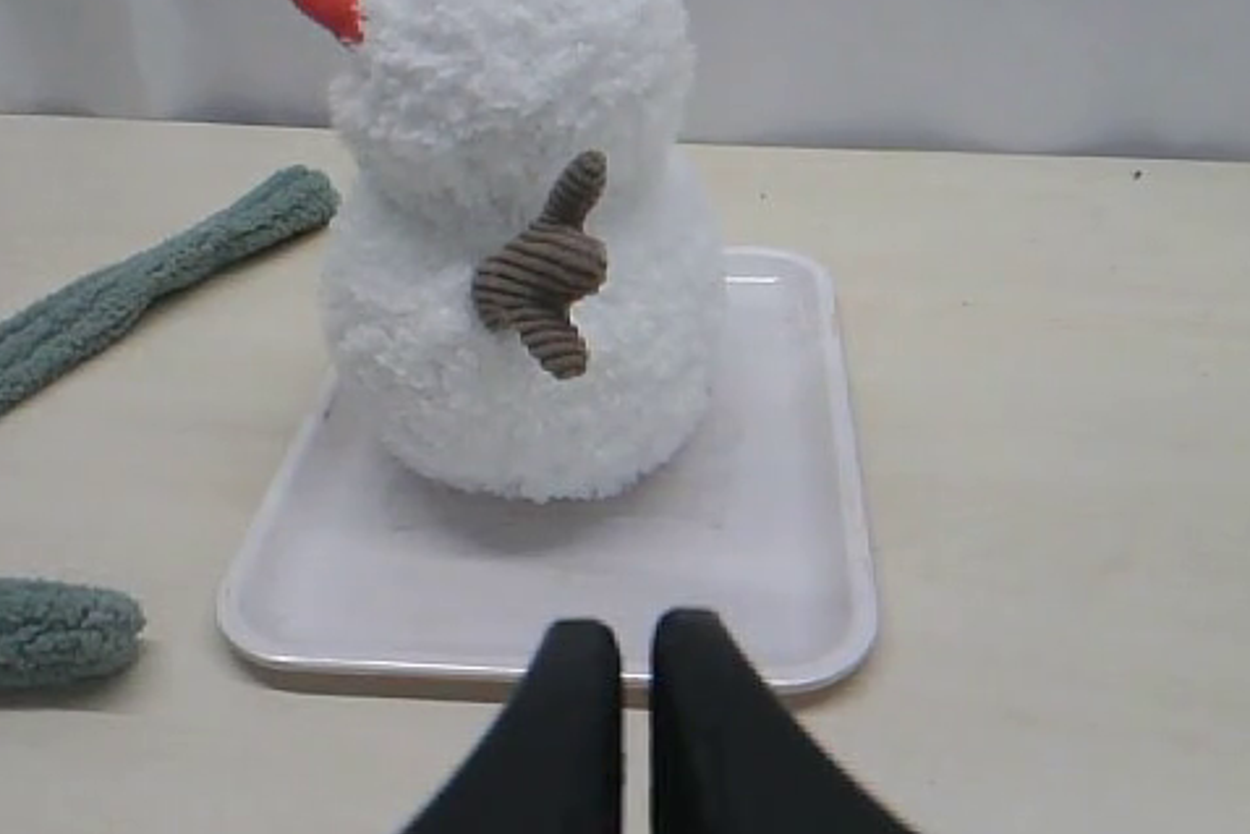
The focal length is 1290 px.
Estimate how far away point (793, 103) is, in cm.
68.1
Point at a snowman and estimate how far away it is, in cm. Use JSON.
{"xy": [524, 265], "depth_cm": 33.7}
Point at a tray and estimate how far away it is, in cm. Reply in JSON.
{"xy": [372, 571], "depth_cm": 41.2}
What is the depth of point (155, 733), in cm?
35.9
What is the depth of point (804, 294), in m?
0.545
